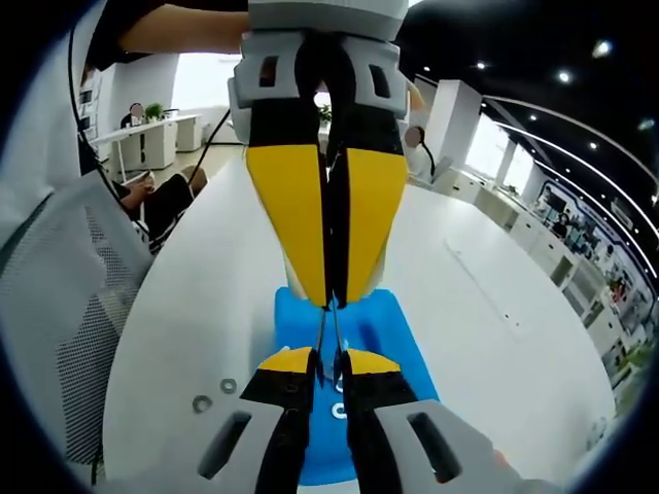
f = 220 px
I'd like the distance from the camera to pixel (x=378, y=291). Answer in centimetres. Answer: It's about 22.2 centimetres away.
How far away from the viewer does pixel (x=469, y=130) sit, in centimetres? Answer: Maybe 322.5 centimetres.
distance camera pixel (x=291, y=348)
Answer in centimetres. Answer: Pixel (x=291, y=348) sits about 20.0 centimetres away.
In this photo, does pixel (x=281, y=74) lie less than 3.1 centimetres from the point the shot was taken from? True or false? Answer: false
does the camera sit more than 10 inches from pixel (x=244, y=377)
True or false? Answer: false
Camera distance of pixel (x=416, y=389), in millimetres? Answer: Depth: 152 millimetres.
